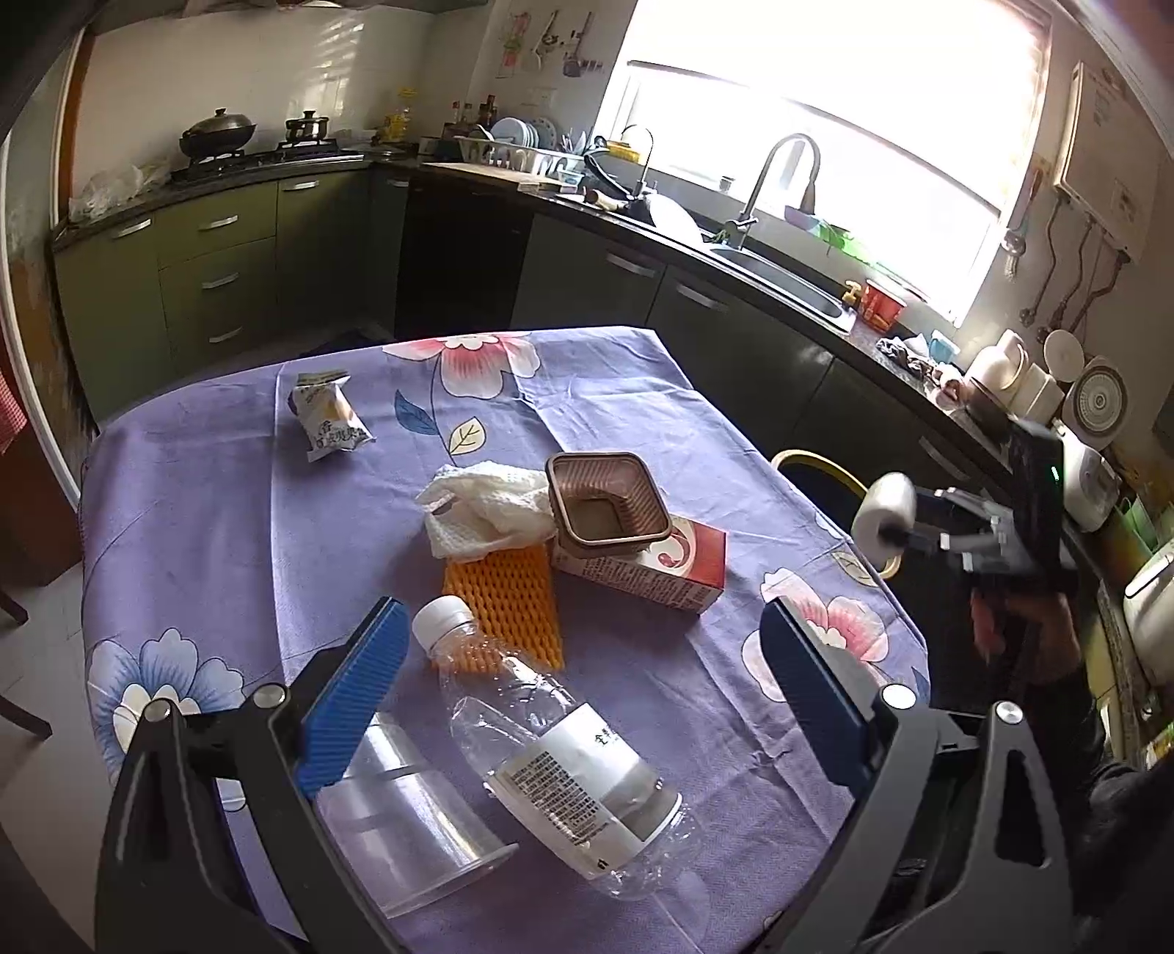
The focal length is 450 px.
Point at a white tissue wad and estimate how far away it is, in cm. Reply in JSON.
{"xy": [483, 508], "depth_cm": 27.2}
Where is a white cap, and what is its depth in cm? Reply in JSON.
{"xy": [442, 614], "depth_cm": 20.9}
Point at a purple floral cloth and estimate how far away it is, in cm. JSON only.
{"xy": [234, 558], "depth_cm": 22.6}
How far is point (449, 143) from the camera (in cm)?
138.5
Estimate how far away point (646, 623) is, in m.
0.286
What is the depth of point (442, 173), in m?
1.103
